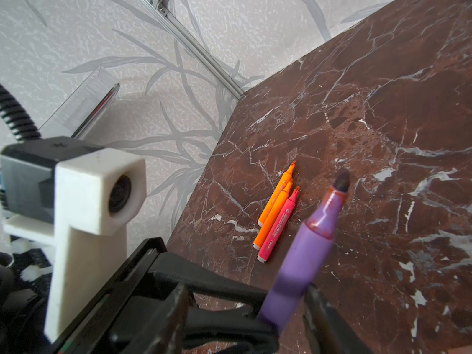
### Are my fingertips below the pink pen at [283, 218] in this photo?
Yes

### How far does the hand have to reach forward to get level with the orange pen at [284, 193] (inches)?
8.7 in

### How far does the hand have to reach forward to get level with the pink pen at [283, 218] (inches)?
7.3 in

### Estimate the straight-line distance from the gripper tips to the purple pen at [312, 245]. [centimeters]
4.0 cm

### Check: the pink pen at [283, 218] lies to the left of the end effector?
No

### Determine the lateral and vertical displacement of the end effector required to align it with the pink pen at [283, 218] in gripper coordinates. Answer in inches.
2.5 in right, 4.0 in down

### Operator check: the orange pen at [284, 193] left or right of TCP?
Right

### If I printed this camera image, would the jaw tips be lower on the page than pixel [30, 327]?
No

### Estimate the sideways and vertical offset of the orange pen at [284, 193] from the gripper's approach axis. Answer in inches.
2.8 in right, 3.2 in down

